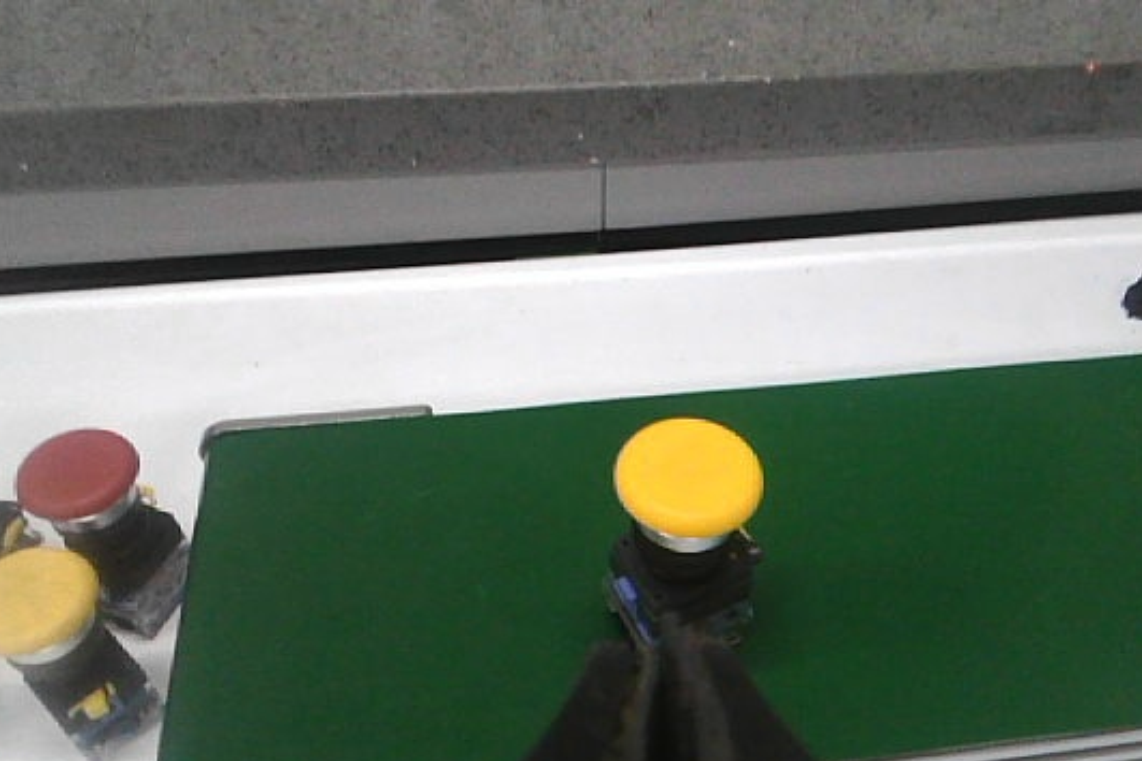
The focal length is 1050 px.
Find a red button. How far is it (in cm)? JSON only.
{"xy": [78, 474], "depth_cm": 35.0}
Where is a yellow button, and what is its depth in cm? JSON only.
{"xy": [689, 478], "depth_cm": 26.9}
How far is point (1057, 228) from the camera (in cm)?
57.4
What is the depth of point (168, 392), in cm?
47.5
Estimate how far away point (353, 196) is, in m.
0.51
